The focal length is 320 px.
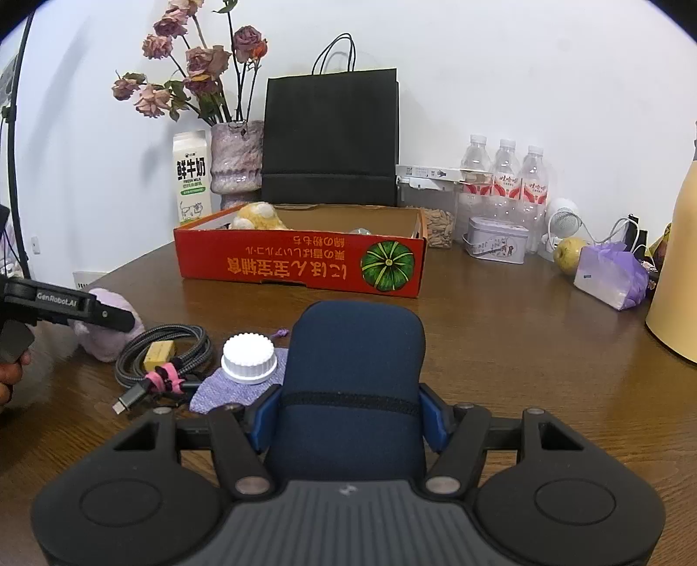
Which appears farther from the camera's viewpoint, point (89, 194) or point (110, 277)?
point (89, 194)

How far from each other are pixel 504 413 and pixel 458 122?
1.881 ft

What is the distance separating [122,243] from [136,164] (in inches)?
10.37

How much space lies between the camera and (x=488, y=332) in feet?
0.975

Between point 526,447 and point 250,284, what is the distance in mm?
366

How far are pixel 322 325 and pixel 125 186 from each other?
961 millimetres

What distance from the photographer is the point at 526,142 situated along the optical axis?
51.7 centimetres

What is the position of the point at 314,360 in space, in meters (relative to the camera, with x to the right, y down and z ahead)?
(-0.015, 0.019, 0.132)

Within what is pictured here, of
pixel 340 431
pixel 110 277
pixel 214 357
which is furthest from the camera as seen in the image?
pixel 110 277

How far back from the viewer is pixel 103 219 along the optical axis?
0.798 m

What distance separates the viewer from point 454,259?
50.3cm

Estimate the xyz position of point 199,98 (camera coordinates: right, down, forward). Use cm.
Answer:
(-30.3, -43.4, 49.0)

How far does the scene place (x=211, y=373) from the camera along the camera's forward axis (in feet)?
0.747

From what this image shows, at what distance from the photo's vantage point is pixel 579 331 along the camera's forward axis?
30.1 centimetres

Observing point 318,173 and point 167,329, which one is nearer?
point 167,329

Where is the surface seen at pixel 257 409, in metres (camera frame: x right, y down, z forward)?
(-0.033, 0.033, 0.106)

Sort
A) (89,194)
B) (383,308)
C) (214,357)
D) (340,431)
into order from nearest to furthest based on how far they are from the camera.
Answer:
(340,431) → (383,308) → (214,357) → (89,194)

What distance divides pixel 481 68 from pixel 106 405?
770mm

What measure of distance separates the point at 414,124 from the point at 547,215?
0.322 meters

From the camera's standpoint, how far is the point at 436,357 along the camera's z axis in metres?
0.260

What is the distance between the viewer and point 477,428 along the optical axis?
81 mm

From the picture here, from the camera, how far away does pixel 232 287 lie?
0.380 metres

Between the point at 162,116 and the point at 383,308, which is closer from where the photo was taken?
the point at 383,308
